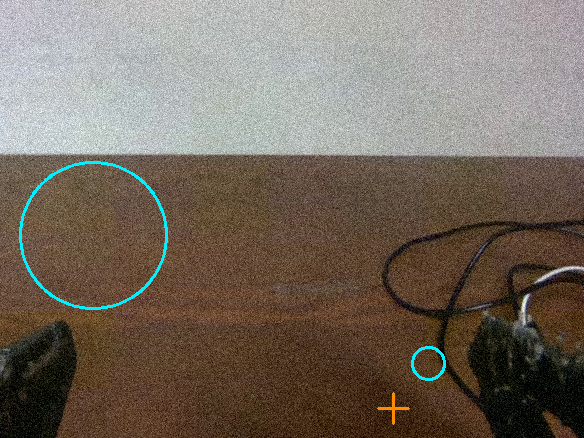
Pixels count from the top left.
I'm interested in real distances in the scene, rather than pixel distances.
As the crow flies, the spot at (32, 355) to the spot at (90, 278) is 313 mm.
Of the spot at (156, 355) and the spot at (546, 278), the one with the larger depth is the spot at (546, 278).
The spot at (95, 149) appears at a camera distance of 587 mm.
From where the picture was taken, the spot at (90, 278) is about 353 mm away.
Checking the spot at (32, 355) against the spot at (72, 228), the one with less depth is the spot at (32, 355).
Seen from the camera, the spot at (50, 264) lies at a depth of 366 mm.
